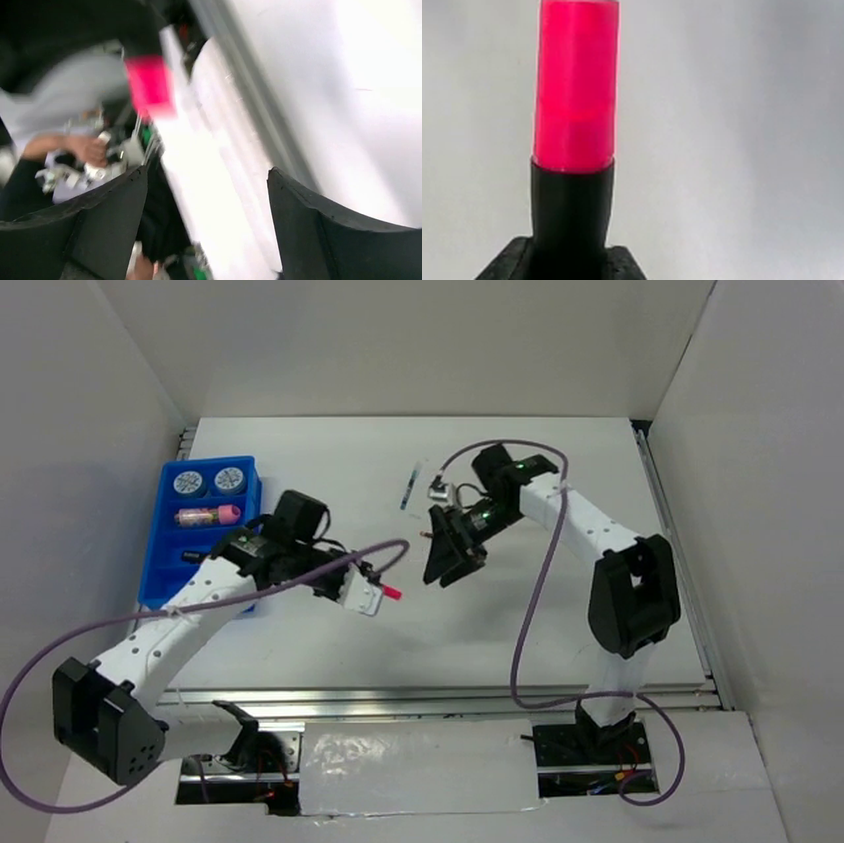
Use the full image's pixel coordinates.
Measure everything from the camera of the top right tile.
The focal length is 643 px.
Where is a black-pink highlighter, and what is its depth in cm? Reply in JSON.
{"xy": [576, 84], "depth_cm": 11.8}
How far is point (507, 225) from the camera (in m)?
0.371
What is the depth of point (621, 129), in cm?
33.2
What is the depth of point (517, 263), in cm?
12.5
